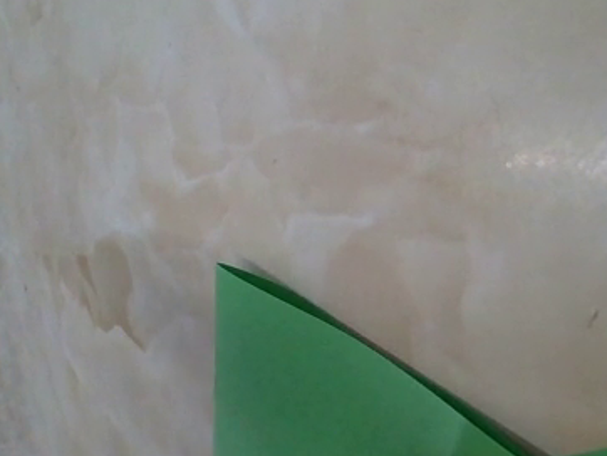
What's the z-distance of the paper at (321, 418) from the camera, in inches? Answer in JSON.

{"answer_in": 4.1}

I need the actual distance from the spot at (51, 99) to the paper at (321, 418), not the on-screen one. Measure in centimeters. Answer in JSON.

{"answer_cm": 13.4}

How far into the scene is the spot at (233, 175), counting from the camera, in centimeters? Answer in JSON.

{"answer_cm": 11.9}

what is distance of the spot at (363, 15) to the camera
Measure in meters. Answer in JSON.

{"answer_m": 0.087}

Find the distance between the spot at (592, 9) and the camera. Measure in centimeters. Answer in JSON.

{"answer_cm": 6.1}

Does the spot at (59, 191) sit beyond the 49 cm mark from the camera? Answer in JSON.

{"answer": false}

